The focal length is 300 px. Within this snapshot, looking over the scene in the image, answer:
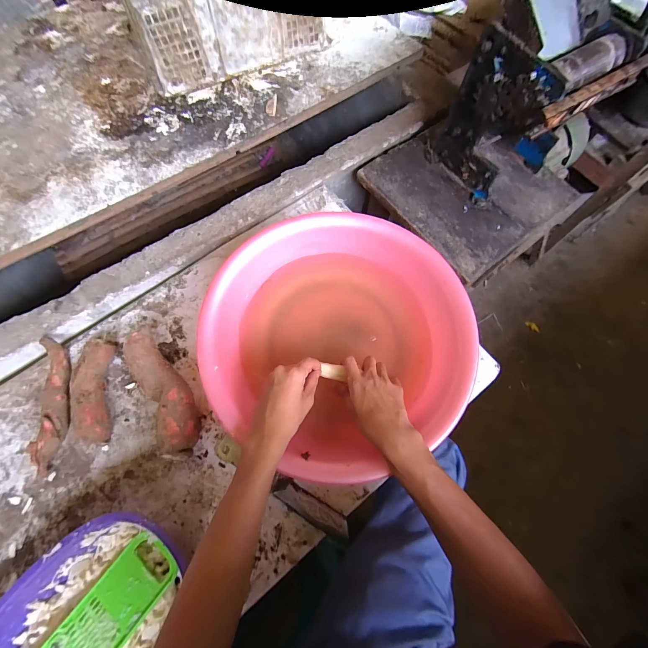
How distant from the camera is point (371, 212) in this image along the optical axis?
0.827 meters

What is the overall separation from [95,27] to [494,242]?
121.3cm

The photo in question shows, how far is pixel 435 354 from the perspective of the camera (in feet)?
1.602

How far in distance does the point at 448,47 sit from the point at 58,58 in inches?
47.56

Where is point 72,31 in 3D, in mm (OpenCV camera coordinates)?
(-699, -812, 826)

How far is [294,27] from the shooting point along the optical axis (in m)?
0.746

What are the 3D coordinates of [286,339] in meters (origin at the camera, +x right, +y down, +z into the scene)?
(-0.068, 0.028, 0.538)

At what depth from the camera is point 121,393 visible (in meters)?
0.530

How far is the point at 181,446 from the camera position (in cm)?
45.2

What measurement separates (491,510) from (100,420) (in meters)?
1.108

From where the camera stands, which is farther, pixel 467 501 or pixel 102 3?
pixel 102 3

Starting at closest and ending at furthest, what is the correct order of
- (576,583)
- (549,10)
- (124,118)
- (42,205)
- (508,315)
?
(549,10), (42,205), (124,118), (576,583), (508,315)

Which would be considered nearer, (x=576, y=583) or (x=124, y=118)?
(x=124, y=118)

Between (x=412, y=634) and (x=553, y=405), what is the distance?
1068 mm

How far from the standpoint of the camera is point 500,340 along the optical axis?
115.3cm

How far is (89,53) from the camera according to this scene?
0.791 meters

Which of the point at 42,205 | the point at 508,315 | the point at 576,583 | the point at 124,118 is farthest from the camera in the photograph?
the point at 508,315

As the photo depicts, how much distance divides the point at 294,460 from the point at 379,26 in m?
1.126

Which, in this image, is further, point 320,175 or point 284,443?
point 320,175

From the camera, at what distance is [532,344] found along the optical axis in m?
1.180

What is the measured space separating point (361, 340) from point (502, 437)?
834 millimetres

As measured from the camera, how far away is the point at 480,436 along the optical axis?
3.385ft

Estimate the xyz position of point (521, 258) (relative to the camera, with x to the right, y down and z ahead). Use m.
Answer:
(0.829, -0.275, 1.248)
